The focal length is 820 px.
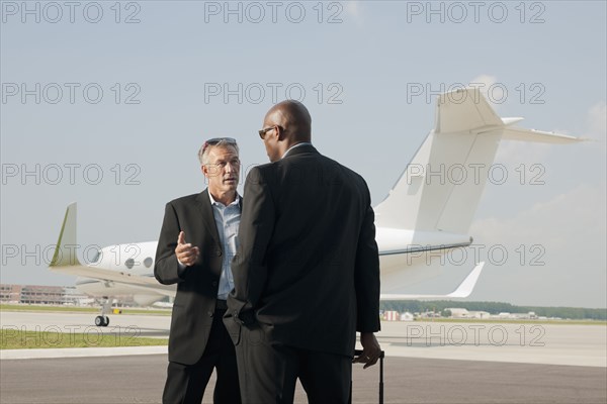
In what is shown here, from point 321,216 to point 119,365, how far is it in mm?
11342

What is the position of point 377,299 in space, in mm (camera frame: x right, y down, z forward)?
(319, 418, 3494)

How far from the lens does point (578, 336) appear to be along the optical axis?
36.3m

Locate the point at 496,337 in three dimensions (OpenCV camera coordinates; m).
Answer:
(7.82, 5.52, 33.06)

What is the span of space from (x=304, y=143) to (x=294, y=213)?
0.35 m

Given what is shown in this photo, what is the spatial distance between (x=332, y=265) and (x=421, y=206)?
20799mm

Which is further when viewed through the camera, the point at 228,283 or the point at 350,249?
the point at 228,283

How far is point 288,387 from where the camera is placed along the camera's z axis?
3.18m

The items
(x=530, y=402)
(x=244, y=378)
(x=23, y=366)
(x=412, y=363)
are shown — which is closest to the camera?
(x=244, y=378)

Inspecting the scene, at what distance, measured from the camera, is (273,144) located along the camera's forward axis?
11.4 feet

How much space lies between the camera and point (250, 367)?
3162 millimetres

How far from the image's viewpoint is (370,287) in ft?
11.3

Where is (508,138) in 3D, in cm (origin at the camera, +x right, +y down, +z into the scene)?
(580, -179, 2306)

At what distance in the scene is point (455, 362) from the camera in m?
16.6

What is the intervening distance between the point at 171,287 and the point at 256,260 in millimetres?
24271

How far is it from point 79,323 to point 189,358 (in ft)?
115

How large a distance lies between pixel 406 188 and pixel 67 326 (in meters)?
15.8

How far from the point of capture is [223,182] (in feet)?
13.8

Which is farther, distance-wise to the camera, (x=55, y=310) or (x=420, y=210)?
(x=55, y=310)

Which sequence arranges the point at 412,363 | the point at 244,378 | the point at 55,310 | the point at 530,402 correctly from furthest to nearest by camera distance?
the point at 55,310
the point at 412,363
the point at 530,402
the point at 244,378

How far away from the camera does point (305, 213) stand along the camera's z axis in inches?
128

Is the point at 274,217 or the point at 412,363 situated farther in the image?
the point at 412,363

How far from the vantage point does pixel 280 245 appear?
322 cm
